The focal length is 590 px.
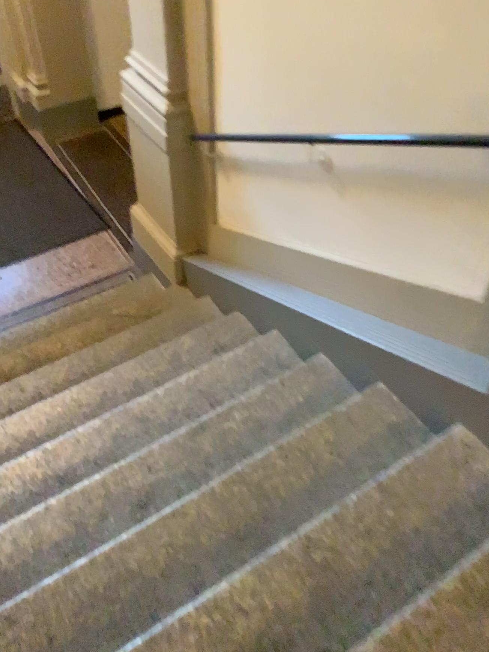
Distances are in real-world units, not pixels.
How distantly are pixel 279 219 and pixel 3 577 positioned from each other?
70.0 inches

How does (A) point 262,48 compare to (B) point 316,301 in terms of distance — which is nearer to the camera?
(A) point 262,48

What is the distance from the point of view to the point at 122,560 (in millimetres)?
1826

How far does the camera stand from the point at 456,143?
5.47 feet

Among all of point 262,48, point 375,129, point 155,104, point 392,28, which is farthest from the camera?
point 155,104

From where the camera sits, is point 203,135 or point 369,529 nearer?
point 369,529

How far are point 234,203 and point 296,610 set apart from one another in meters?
2.04

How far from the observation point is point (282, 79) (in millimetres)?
2260

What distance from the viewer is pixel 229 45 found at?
2490mm

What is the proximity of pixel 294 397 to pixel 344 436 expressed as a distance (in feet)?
1.28

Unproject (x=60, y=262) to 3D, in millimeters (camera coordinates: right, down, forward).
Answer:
(-1318, -458, 4229)

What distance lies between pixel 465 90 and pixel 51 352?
250 cm

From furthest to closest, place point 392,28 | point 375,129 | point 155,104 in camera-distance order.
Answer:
point 155,104, point 375,129, point 392,28

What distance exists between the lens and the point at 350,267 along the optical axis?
236 cm

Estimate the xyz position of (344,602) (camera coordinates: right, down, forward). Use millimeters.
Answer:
(257, 710, 1549)

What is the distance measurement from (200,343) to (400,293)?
3.75 ft

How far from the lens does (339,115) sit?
206cm

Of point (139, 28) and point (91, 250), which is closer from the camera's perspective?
point (139, 28)

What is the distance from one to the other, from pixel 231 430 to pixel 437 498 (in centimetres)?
80

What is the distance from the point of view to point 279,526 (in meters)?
1.76

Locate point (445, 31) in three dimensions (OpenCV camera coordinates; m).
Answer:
(0.54, -0.79, 1.56)

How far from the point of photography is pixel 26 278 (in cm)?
409

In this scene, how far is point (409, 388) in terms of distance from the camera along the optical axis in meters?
2.10
